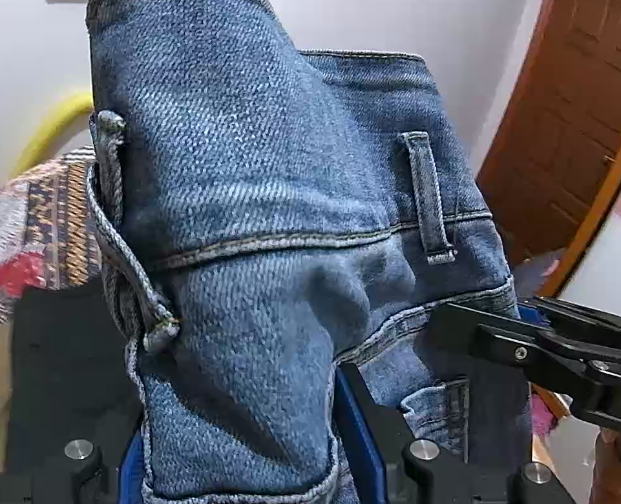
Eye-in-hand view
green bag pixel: Not in the image
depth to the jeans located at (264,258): 8.7 cm
